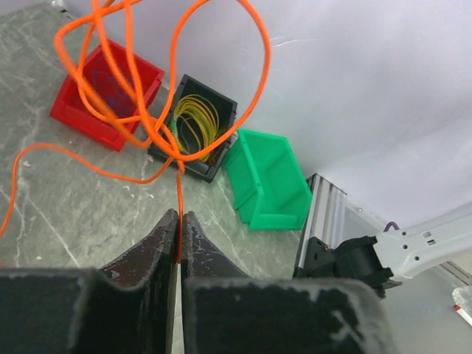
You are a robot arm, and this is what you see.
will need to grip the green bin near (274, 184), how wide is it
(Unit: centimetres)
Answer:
About 13.3 centimetres
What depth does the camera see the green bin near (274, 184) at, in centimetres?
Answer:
About 64.4 centimetres
